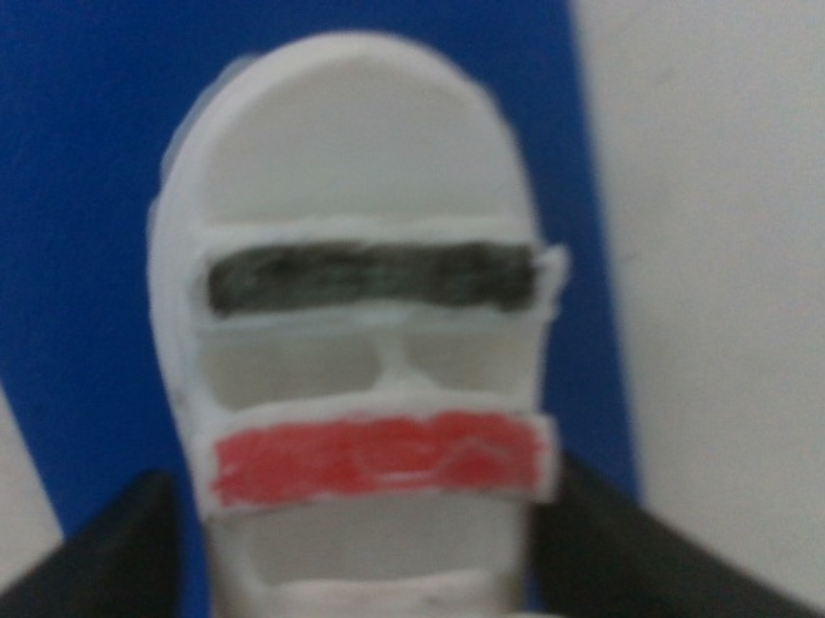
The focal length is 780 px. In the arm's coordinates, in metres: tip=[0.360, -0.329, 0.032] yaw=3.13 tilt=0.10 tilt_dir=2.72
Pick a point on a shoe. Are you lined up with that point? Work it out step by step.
Shoe: at (360, 225)
Where the gripper would land: (376, 511)
Error right in the image ≈ -0.001 m
Error up in the image ≈ 0.044 m
Image right, in the arm's axes = (cos(yaw), sin(yaw)) = (cos(3.13), sin(3.13)) = (-1.000, 0.012)
Image up, in the arm's axes = (-sin(yaw), cos(yaw)) = (-0.012, -1.000)
Move = error right · image right + error up · image up = -0.001 · (-1.000, 0.012) + 0.044 · (-0.012, -1.000) = (0.000, -0.044) m
New position = tip + move = (0.360, -0.329) + (0.000, -0.044) = (0.360, -0.373) m
Length of the move = √(0.000² + (-0.044)²) = 0.044 m
Lined up (within 0.02 m)? 0.044 ≥ 0.02, so no
